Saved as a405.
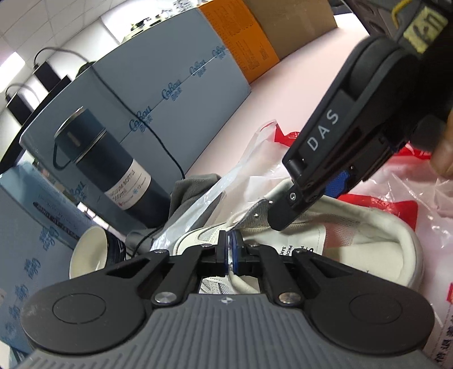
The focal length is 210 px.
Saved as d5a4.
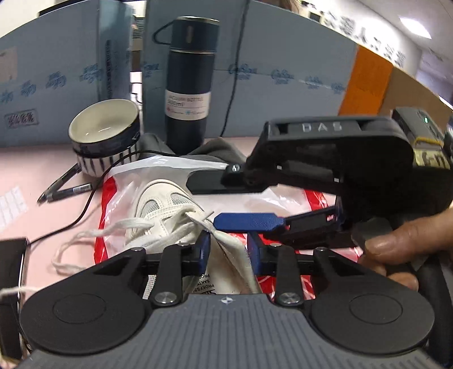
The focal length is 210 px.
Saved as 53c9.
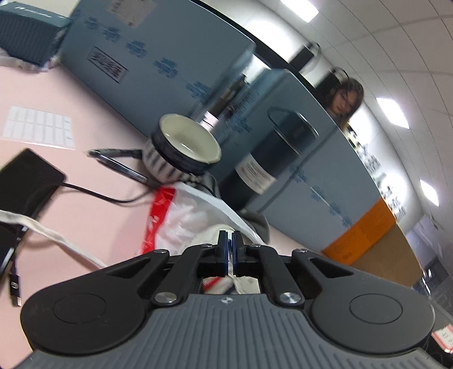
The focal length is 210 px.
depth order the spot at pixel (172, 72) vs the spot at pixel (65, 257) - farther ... The spot at pixel (172, 72)
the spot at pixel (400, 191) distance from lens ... 414.4 cm
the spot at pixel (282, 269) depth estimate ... 8.0 cm
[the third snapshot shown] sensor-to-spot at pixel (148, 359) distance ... 3.3 cm
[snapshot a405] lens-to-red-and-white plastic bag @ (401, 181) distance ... 16.1 cm
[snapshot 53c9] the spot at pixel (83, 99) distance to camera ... 33.5 cm
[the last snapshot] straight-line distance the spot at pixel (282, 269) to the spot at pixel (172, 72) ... 39.8 cm
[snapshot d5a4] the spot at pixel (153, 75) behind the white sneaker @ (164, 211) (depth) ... 11.5 cm
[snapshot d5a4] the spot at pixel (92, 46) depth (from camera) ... 24.0 cm
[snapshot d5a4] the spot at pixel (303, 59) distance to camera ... 36.0 cm
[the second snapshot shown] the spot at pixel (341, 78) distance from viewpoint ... 42.0 cm
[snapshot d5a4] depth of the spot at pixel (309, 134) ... 9.1 cm
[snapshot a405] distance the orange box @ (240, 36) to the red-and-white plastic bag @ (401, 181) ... 58.9 cm
